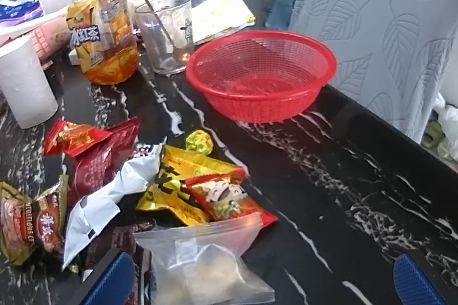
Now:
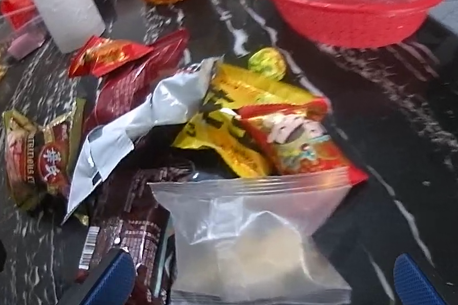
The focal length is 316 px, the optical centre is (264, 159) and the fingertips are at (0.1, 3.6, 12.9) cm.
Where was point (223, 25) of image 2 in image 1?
[160, 107]
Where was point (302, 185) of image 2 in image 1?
[232, 226]
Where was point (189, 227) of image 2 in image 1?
[164, 259]
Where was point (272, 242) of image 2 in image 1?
[218, 263]
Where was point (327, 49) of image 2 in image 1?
[244, 125]
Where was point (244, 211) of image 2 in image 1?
[197, 245]
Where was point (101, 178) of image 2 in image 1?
[95, 233]
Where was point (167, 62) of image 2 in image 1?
[126, 144]
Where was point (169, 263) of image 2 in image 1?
[147, 290]
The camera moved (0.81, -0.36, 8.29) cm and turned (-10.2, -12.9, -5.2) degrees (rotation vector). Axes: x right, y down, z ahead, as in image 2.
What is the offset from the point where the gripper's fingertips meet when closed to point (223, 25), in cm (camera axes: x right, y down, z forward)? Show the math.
Same point in image 1: (160, 107)
Lens distortion: too large to triangulate
Estimated depth ≈ 31.9 cm
Right of the camera ≈ -4.5 cm
Down from the camera ≈ -14.5 cm
From the fingertips = (right, down, depth) - fingertips = (-4.5, -14.5, 31.9) - (0.1, 3.6, 12.9) = (-4.6, -18.1, 19.0) cm
Between the fingers? no
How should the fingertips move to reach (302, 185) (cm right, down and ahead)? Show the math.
Same point in image 1: (232, 226)
Lens distortion: too large to triangulate
Estimated depth ≈ 13.6 cm
Right of the camera = (x - centre x) * depth / focal length = (302 - 264) * 13.6 / 316 = 1.6 cm
Down from the camera = (y - centre y) * depth / focal length = (185 - 159) * 13.6 / 316 = 1.1 cm
From the fingertips = (right, down, depth) - fingertips = (1.6, 1.1, 13.6) - (0.1, 3.6, 12.9) = (1.5, -2.5, 0.7) cm
Between the fingers? no
